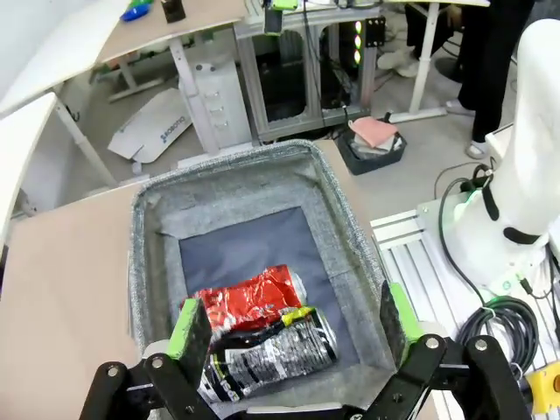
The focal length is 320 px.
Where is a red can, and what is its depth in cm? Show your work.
Location: (250, 298)
Endpoints: (244, 281), (260, 328)
Span in the image = √((260 - 244)² + (328 - 281)²) = 50 px
True span ≈ 4.9 cm
Depth = focal length · true span / span in the image = 320 · 4.9 / 50 = 31.4 cm
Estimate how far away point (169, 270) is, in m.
0.36
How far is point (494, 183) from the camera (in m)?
0.35
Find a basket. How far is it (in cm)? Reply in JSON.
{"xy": [144, 263], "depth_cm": 30.3}
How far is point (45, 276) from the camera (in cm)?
38.0
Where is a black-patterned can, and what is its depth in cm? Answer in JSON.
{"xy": [278, 349], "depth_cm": 26.6}
